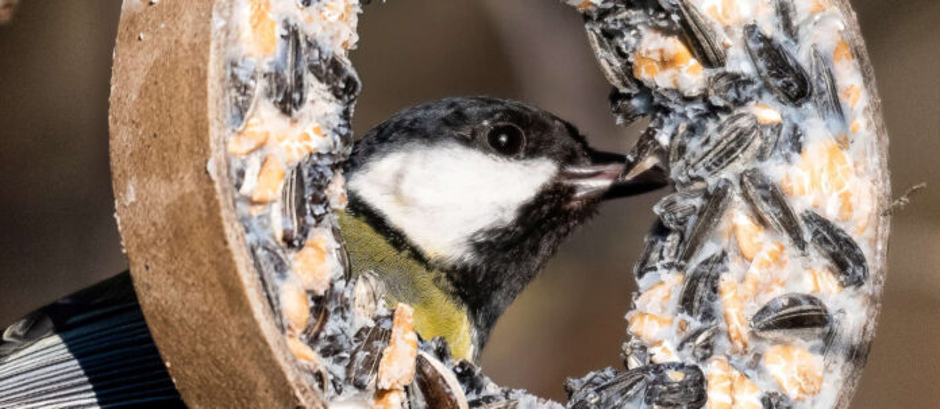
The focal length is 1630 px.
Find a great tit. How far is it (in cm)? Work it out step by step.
Location: (472, 208)
Opposite edges: (350, 262), (655, 168)
Apparent size = sqrt((655 - 350)^2 + (262 - 168)^2) = 319 px
True size: about 3.9 cm
Distance = focal length * true size / apparent size = 1630 * 3.9 / 319 = 19.9 cm
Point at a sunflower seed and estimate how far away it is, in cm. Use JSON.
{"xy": [288, 72], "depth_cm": 14.9}
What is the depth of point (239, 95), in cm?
14.4
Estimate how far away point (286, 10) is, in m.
0.15
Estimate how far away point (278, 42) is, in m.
0.15
